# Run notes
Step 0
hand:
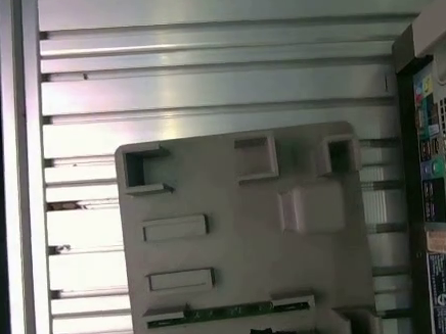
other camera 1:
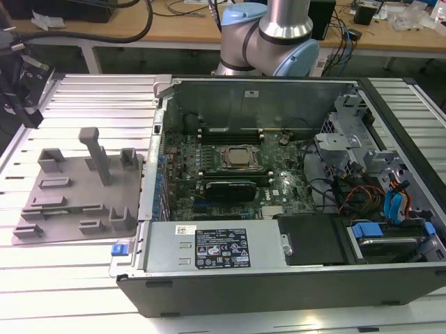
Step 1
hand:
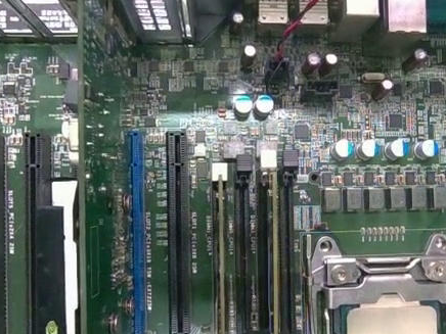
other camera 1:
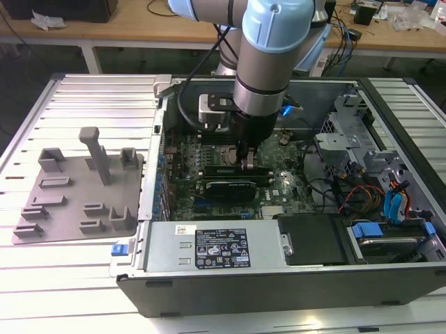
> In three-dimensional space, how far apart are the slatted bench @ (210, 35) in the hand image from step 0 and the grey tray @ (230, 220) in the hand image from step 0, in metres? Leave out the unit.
0.173
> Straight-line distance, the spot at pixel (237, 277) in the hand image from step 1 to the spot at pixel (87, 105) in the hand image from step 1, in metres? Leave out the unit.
0.102
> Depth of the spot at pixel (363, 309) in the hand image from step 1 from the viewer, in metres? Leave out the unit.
0.176
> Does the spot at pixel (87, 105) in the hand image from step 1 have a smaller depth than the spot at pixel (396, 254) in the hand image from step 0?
Yes.
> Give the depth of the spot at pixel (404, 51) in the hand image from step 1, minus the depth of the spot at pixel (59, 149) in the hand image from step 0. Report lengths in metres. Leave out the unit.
-0.191
